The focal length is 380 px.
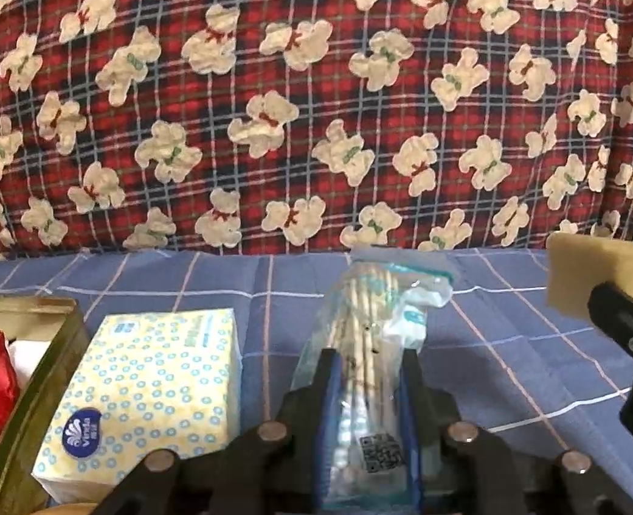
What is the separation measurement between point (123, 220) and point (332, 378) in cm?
39.6

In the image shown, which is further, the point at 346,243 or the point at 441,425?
the point at 346,243

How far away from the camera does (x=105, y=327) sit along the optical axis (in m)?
0.202

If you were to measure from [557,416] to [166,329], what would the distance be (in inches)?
10.22

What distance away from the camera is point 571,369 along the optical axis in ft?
0.795

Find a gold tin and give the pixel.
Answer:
[24, 436]

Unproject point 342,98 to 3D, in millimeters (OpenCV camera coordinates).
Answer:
(24, -175, 382)

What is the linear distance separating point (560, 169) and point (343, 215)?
325 millimetres

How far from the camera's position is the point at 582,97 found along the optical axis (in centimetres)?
40.3

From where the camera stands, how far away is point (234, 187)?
411mm

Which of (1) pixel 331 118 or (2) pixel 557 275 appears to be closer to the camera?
(2) pixel 557 275

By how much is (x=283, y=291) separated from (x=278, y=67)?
0.232m

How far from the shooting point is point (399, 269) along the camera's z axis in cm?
15.0

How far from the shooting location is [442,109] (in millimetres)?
404

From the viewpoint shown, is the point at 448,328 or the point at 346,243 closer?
the point at 448,328

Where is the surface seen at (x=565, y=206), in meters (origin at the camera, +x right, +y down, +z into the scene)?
(0.370, -0.081, 0.465)

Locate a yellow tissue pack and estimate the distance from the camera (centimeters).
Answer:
(149, 393), 15.3 centimeters

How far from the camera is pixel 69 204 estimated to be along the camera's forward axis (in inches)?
14.95

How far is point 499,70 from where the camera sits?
1.252 ft
